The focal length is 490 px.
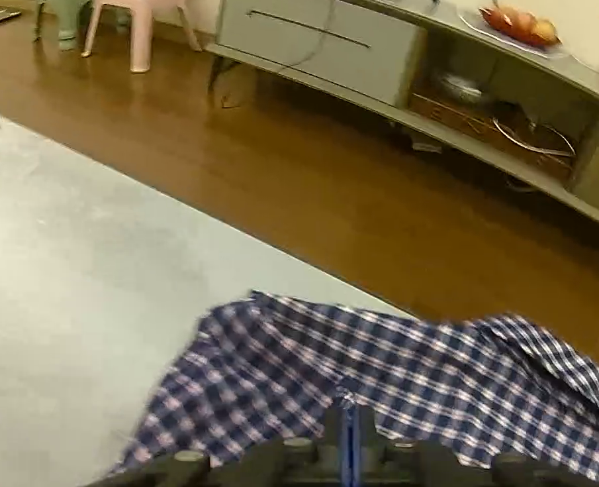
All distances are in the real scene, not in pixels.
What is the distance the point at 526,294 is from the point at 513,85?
60.7 cm

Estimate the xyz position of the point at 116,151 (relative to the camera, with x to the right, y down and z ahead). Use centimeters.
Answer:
(-49.7, -25.8, 126.1)

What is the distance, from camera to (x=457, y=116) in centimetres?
121.5

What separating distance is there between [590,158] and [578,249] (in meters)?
0.31

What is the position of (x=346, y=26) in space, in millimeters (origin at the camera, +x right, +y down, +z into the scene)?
(109, -571, 1199)

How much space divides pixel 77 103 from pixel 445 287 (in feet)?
4.14

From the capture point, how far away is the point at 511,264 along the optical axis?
3.682ft

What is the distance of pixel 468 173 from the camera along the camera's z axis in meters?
1.42

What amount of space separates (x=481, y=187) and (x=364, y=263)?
54.8cm

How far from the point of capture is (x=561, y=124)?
1.21 meters

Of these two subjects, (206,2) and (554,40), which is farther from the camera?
(206,2)

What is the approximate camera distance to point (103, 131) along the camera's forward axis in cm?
133.5

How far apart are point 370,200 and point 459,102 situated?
1.224ft

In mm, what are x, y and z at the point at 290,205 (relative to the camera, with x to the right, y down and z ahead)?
(-21, -90, 1173)

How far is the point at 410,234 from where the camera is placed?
1151 millimetres

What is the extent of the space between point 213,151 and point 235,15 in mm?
427

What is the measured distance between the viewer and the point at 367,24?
3.838 ft

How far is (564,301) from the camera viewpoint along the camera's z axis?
1050 millimetres

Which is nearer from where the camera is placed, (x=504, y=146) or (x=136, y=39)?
(x=504, y=146)

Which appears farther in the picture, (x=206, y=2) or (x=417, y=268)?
(x=206, y=2)

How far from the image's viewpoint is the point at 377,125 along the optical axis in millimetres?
1558
